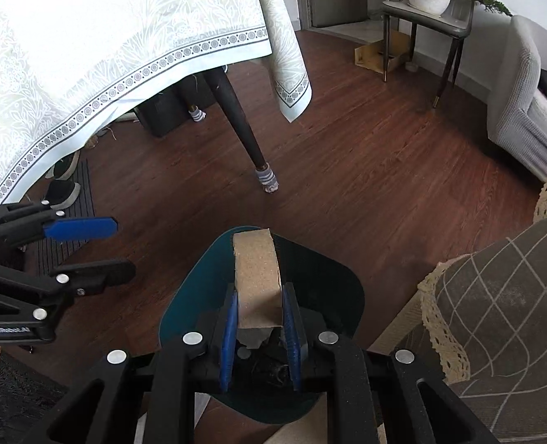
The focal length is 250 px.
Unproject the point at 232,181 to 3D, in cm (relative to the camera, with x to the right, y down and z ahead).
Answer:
(-13.0, -13.1, 79.5)

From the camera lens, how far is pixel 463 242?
589 millimetres

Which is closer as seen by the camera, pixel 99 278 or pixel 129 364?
pixel 129 364

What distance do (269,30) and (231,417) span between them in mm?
753

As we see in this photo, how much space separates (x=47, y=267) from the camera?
69.9cm

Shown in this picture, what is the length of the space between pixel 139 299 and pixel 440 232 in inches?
34.47

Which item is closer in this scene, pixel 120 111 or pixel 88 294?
pixel 88 294

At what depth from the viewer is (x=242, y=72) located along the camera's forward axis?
1.251 meters

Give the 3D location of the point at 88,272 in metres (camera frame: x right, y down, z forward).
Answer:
(-0.104, 0.029, 0.113)

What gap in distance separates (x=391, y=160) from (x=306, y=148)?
29.5cm

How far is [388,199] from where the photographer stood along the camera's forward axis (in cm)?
69.5

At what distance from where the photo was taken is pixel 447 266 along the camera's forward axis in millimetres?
228

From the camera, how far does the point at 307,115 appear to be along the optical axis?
942mm

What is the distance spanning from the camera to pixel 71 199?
0.850 meters

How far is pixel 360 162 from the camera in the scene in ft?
2.562

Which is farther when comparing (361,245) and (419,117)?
(419,117)

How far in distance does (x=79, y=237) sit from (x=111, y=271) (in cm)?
5.8

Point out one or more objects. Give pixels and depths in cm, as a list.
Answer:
- brown cardboard tape roll [257, 276]: 11.9 cm
- pale tablecloth [116, 41]: 21.3 cm
